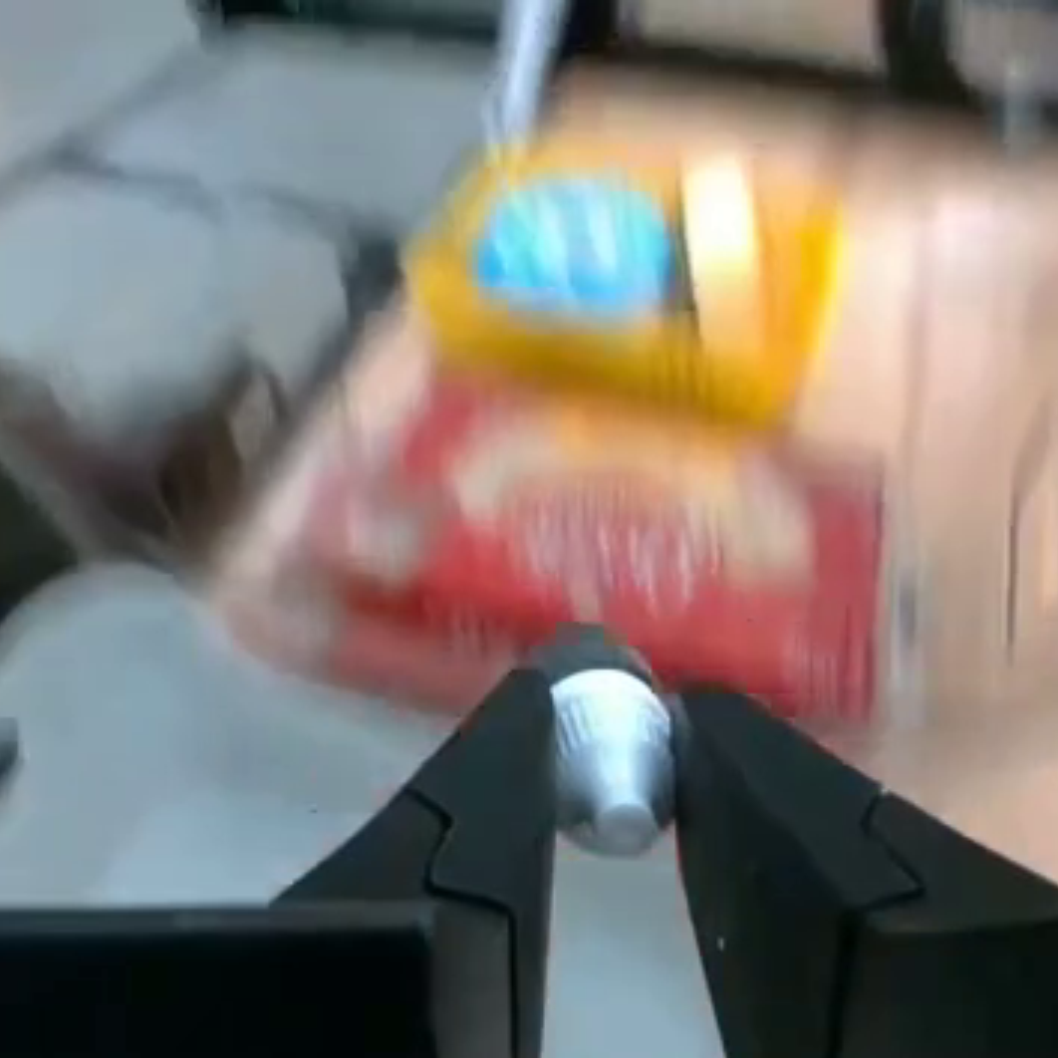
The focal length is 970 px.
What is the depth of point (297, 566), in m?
0.280
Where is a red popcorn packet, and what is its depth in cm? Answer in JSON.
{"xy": [551, 509], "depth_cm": 29.0}
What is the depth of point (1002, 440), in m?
0.379
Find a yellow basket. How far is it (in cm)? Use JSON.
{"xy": [730, 378], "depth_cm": 33.5}
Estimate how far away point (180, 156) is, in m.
2.186
